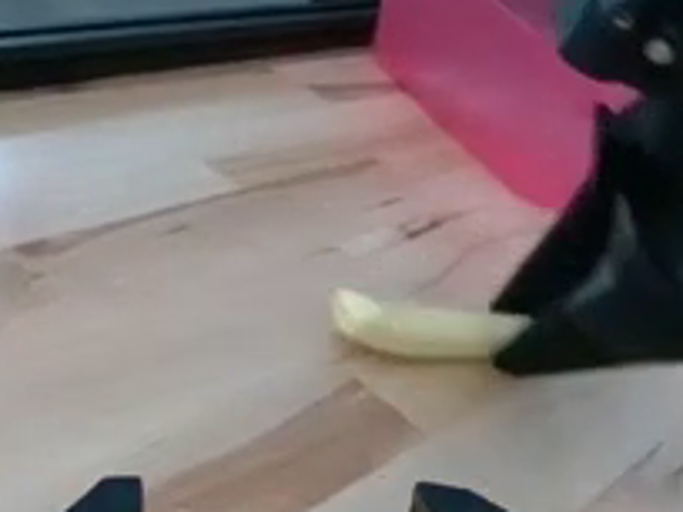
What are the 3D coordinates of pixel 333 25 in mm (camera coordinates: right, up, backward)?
(-7, 123, -598)

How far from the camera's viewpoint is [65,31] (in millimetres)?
456

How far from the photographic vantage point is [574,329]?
1.152 feet

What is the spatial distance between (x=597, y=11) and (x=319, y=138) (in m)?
0.21

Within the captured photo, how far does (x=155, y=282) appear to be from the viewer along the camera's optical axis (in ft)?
1.14

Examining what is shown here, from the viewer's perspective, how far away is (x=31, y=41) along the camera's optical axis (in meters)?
0.44

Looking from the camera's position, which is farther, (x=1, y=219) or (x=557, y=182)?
(x=557, y=182)

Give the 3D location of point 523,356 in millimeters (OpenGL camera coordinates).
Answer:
(58, -33, -367)

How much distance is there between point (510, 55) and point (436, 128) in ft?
0.17

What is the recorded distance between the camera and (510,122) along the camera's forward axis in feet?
1.72

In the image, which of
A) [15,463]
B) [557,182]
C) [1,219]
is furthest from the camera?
[557,182]

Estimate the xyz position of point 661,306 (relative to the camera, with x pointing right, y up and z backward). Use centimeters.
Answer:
(9.1, -1.5, -33.3)

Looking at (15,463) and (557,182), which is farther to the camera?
(557,182)

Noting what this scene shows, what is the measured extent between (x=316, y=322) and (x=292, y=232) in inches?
2.29

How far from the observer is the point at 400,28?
1.843 ft

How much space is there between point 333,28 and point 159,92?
0.492 ft

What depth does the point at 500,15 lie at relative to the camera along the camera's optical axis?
20.49 inches

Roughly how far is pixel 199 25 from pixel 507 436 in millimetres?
270

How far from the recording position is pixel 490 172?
1.725 ft

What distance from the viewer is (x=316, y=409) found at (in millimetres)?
319

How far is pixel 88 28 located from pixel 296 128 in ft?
0.33

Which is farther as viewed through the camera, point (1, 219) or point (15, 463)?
point (1, 219)

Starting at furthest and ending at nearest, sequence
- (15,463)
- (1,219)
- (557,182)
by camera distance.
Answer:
1. (557,182)
2. (1,219)
3. (15,463)
